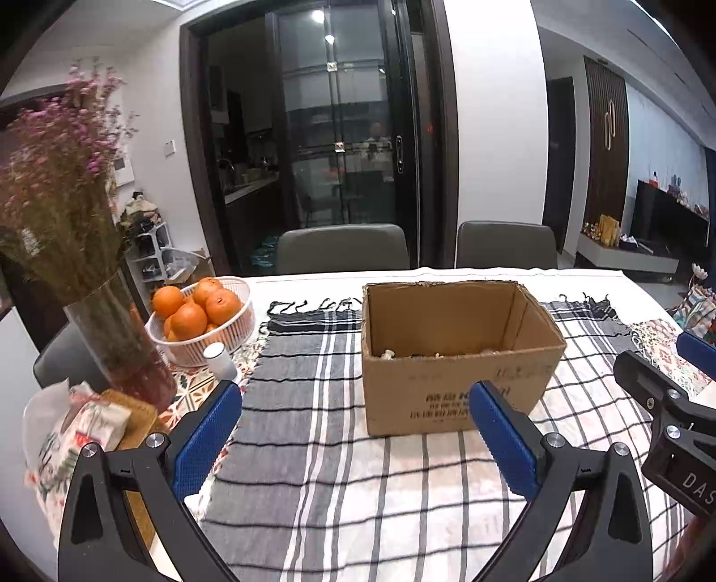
Q: How far back from the lens is the spot at pixel 496,266? No need to be exact. Tell me briefly.
A: 29 inches, roughly.
Q: How far back from the lens is the spot at pixel 499,143? No need to be exact. Tell me briefly.
A: 46 inches, roughly.
Q: How far back from the lens is the spot at pixel 262,132? No need to be exact. Tell me briefly.
A: 112 inches, roughly.
Q: How far back from the lens is the spot at pixel 282,483? No need to be exact. Tell me briefly.
A: 11 inches, roughly.
Q: How far back from the lens is the spot at pixel 394,216? No need to be exact. Tell me briefly.
A: 62 inches, roughly.
Q: How far back from the lens is the spot at pixel 434,172? No need to be exact. Tell me briefly.
A: 56 inches, roughly.
Q: distance between the spot at pixel 282,483 and the spot at pixel 496,266? No need to be exact. Tell me briefly.
A: Approximately 30 inches.
